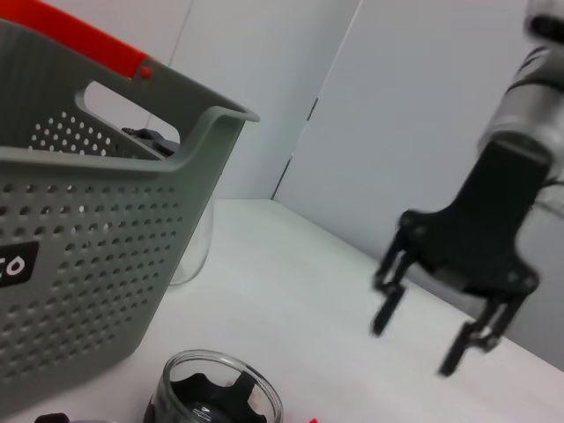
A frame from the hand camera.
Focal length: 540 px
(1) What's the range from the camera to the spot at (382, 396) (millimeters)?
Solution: 499 mm
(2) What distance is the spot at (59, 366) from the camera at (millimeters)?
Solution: 303 mm
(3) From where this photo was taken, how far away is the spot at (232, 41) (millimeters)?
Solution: 705 mm
